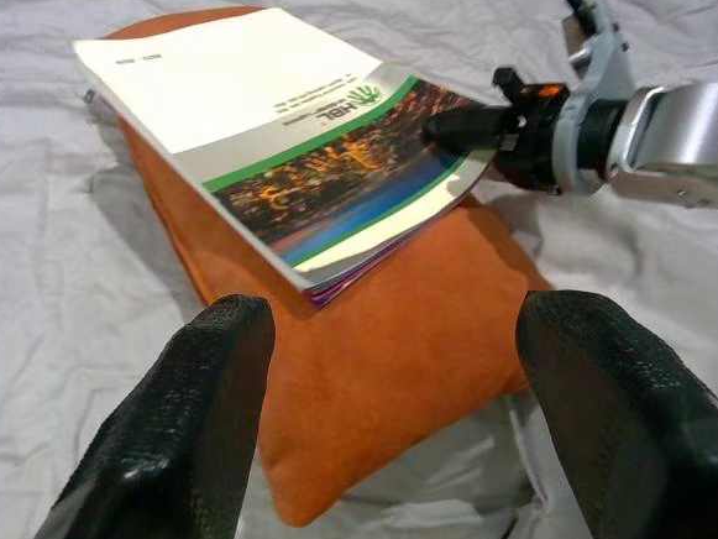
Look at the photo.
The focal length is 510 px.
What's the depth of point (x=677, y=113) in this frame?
Roughly 9.5 inches.

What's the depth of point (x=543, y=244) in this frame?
Roughly 14.8 inches.

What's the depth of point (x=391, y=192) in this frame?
Roughly 12.6 inches.

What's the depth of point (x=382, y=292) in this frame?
Roughly 11.1 inches.

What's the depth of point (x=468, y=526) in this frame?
Roughly 14.8 inches.

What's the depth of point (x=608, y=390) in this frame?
Roughly 2.6 inches.

